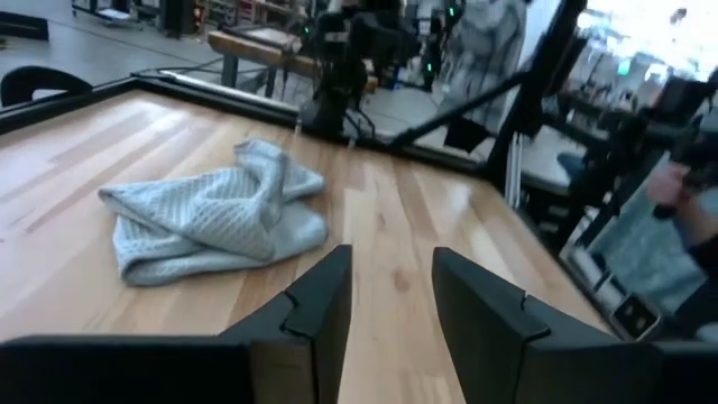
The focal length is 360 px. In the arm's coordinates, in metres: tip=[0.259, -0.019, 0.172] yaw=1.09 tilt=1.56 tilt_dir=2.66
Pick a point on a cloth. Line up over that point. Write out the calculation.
Cloth: at (220, 220)
Spot straight below the gripper: below the picture
Gap right in the picture ≈ -0.121 m
Gap up in the picture ≈ 0.235 m
Picture right, in the arm's axes = (cos(yaw), sin(yaw)) = (cos(1.09), sin(1.09)) = (0.462, 0.887)
Picture up, in the arm's axes = (-sin(yaw), cos(yaw)) = (-0.887, 0.462)
Move = gap right × picture right + gap up × picture up = -0.121 × (0.462, 0.887) + 0.235 × (-0.887, 0.462) = (-0.264, 0.001) m
Goal = tip + move = (0.259, -0.019) + (-0.264, 0.001) = (-0.005, -0.018) m
Length of the move = √((-0.264)² + 0.001²) = 0.264 m
Lined up already (within 0.02 m)? 0.264 ≥ 0.02, so no
